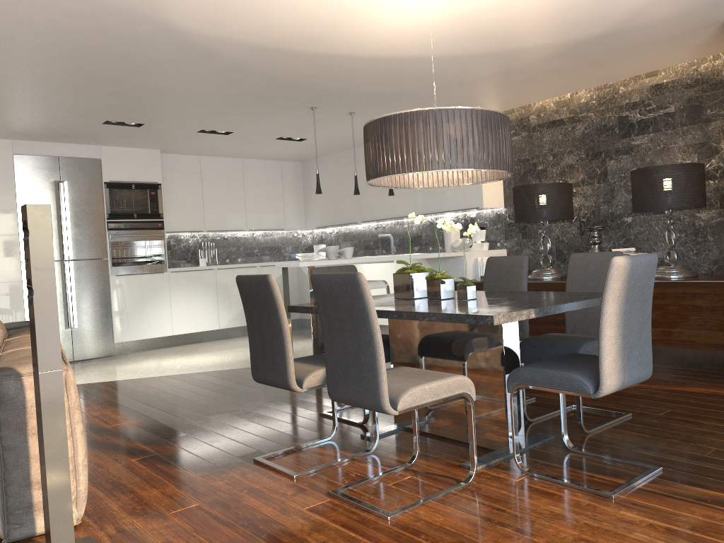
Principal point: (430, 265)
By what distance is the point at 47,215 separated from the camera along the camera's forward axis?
7.09 feet

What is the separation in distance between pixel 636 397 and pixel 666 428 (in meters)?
0.68

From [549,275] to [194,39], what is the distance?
3.73m

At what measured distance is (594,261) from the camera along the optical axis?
3752 mm

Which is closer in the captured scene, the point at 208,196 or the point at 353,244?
the point at 208,196

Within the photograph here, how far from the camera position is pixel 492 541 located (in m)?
2.18

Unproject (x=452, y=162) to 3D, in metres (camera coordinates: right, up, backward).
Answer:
(0.11, 0.50, -3.01)

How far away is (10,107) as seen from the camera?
5.47 m

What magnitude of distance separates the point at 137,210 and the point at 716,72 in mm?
6542

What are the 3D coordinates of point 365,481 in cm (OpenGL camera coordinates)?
(-29, -97, -279)

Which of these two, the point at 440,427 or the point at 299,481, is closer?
the point at 299,481

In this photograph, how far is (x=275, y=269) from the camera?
8.88m

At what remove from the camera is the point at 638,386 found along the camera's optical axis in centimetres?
435

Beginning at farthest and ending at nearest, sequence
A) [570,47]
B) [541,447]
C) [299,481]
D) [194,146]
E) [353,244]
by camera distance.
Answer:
[353,244] > [194,146] > [570,47] > [541,447] > [299,481]

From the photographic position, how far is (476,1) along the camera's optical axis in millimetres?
3717

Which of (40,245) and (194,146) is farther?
(194,146)

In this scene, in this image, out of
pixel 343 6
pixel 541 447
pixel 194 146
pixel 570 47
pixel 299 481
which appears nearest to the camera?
pixel 299 481

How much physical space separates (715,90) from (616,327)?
3677 mm

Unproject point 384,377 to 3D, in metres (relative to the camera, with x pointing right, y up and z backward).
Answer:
(-0.18, -0.43, -2.40)

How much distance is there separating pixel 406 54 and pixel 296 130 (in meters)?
2.86

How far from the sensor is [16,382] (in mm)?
2389

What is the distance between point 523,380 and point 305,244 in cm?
757

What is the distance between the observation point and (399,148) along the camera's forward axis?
305 centimetres
